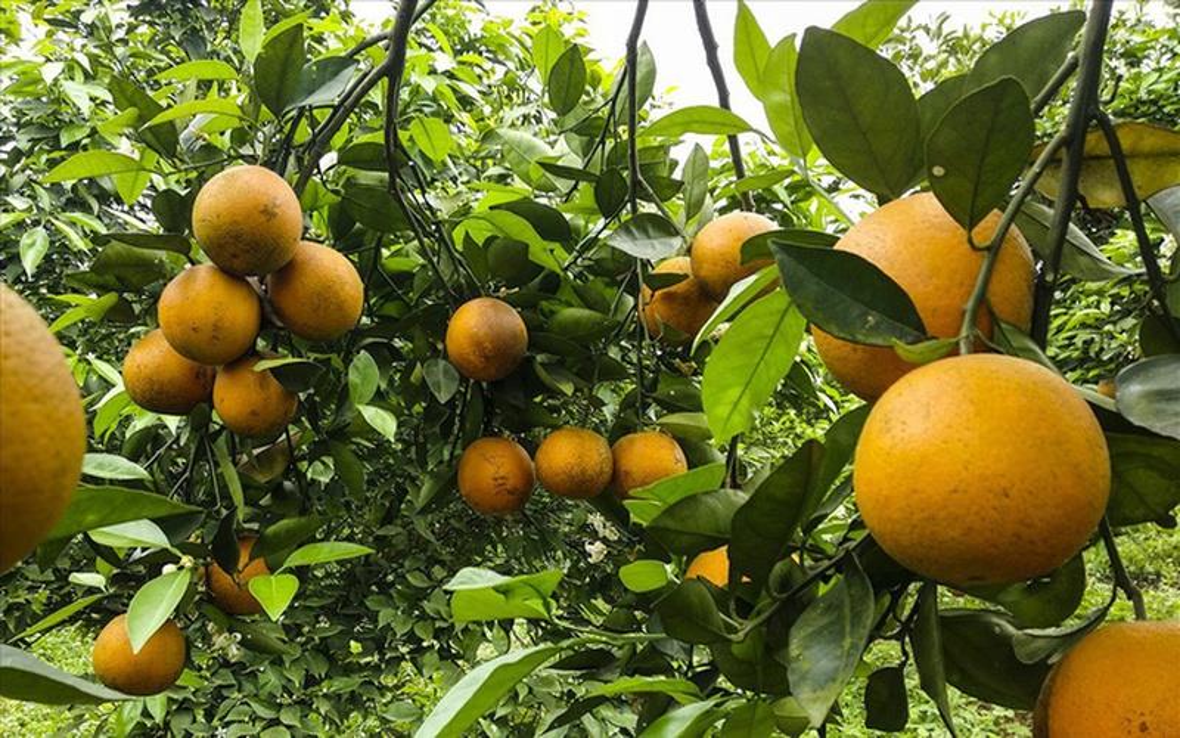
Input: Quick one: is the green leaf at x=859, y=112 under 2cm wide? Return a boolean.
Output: False
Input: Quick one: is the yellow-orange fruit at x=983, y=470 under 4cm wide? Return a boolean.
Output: False
